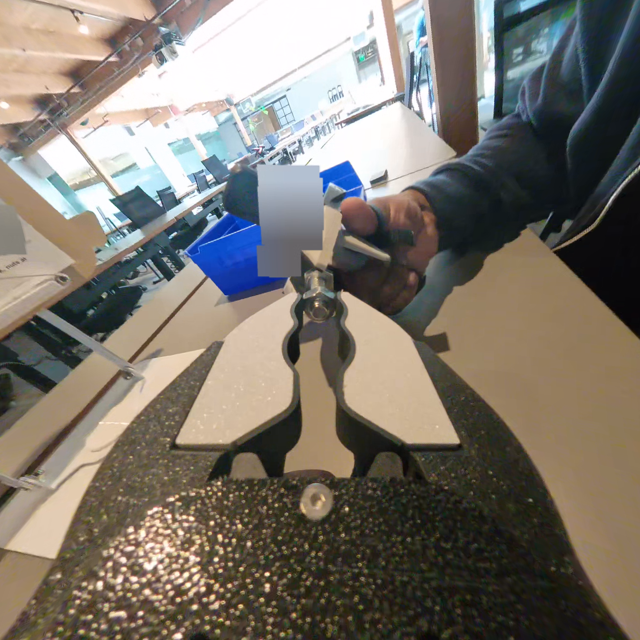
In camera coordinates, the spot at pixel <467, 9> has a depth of 119.3 centimetres.
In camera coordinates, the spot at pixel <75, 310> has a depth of 146.6 centimetres.
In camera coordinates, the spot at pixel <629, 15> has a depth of 17.5 centimetres.
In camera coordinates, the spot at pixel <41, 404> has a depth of 44.7 centimetres.
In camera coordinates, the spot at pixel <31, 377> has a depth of 146.8 centimetres.
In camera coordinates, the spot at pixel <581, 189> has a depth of 25.6 centimetres.
